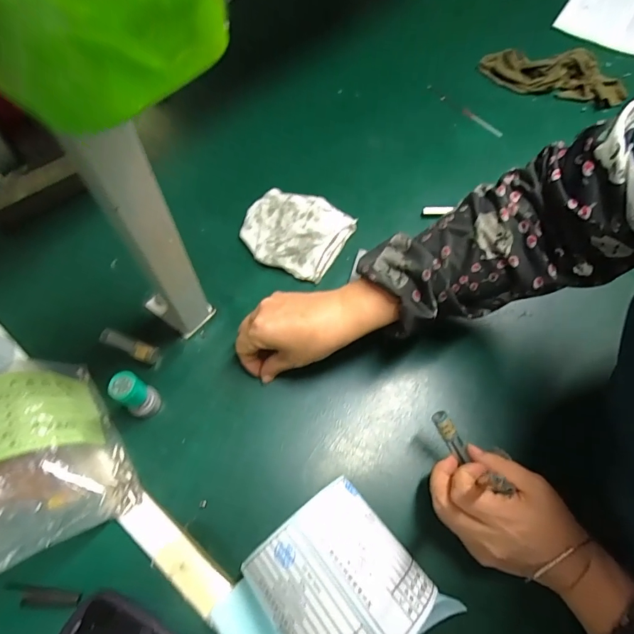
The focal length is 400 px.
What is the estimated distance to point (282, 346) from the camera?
32.8cm

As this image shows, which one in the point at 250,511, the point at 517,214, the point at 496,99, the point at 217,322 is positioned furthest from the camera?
the point at 496,99

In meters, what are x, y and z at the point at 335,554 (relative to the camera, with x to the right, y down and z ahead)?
(0.013, 0.159, 0.268)

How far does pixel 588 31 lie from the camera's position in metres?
0.847

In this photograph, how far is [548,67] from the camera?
59.0cm

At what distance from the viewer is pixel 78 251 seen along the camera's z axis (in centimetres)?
41.4

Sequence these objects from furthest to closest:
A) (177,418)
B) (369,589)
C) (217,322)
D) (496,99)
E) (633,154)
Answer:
1. (496,99)
2. (217,322)
3. (177,418)
4. (369,589)
5. (633,154)

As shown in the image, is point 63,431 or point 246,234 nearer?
point 63,431

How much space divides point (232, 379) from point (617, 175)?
0.329 metres

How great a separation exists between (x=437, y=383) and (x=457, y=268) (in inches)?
5.37

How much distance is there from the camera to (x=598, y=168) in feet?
0.799

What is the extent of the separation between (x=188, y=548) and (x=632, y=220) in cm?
38.5

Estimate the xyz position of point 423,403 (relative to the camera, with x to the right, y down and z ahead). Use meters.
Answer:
(0.100, 0.081, 0.376)

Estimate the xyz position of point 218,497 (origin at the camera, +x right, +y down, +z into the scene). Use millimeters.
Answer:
(-82, 151, 335)

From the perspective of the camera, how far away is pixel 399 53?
101.3cm

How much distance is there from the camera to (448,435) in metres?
0.318

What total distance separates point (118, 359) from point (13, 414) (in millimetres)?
105

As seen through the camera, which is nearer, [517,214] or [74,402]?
[517,214]

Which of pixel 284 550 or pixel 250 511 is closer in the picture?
pixel 284 550

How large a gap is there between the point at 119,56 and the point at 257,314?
231 mm

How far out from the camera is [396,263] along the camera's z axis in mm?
309

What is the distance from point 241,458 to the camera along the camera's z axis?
1.150ft

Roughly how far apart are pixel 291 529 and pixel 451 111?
0.569 meters
